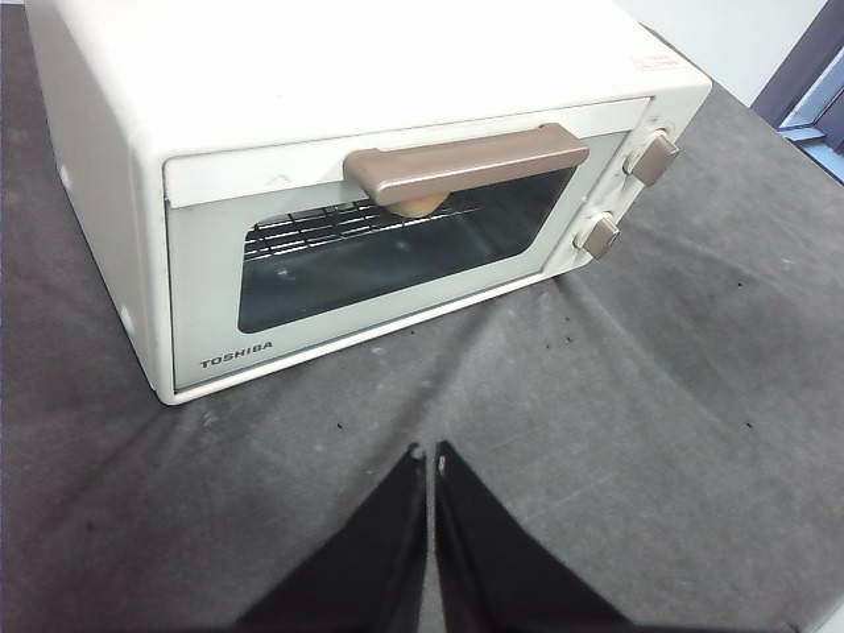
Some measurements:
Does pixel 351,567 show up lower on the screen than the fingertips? Yes.
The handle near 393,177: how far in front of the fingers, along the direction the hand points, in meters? 0.144 meters.
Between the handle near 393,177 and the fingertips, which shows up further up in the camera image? The handle near 393,177 is further up in the camera image.
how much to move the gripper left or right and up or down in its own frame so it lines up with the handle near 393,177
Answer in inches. Go 0.6 inches left and 1.5 inches up.
